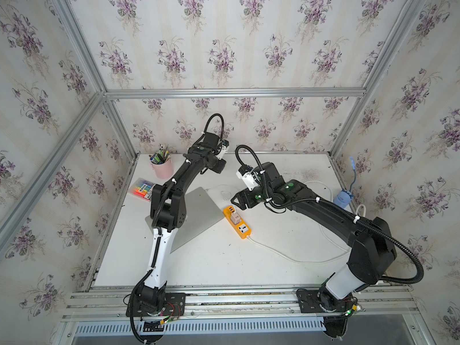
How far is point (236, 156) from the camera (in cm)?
69.4
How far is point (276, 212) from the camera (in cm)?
71.0
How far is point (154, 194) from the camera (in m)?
0.61
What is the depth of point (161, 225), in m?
0.64
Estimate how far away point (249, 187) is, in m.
0.73
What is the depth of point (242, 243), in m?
0.89
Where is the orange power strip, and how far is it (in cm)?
(242, 229), 89.3 cm
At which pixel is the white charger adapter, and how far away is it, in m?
(235, 217), 0.876 m
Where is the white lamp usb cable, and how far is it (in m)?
(307, 181), 1.097 m
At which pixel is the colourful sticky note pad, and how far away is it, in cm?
(140, 187), 104.6 cm
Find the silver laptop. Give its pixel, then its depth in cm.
(199, 204), 100.8 cm
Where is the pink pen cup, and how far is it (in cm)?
(161, 170), 106.6 cm
